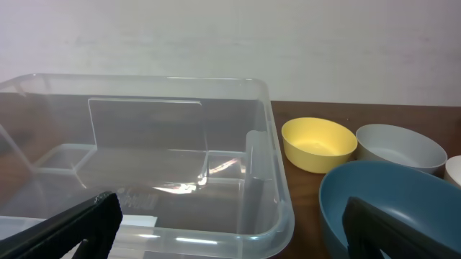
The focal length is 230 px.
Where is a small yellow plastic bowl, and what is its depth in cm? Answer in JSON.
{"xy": [319, 141], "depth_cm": 44.3}
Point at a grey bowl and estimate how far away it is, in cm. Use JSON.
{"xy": [391, 143], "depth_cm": 42.8}
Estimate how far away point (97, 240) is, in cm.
8.4
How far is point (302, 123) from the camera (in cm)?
45.3
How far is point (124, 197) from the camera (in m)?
0.32
